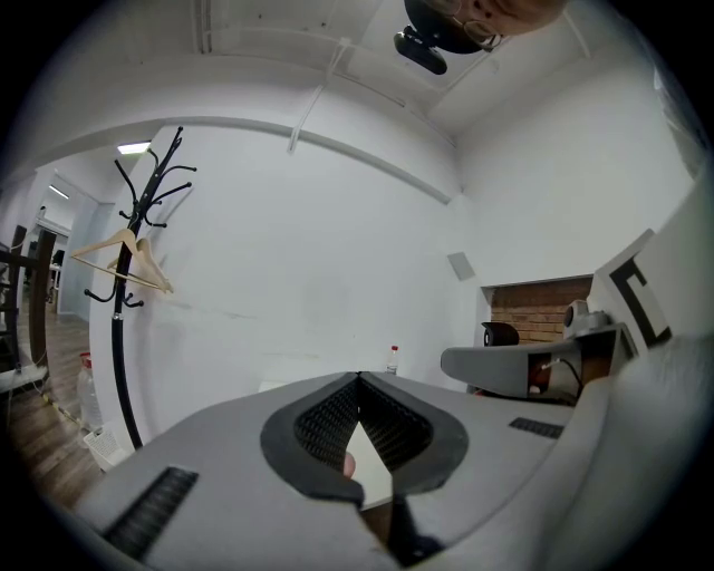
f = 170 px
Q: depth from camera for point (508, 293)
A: 41.6in
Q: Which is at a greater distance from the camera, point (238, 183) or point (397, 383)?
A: Point (238, 183)
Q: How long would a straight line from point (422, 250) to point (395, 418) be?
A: 47.6in
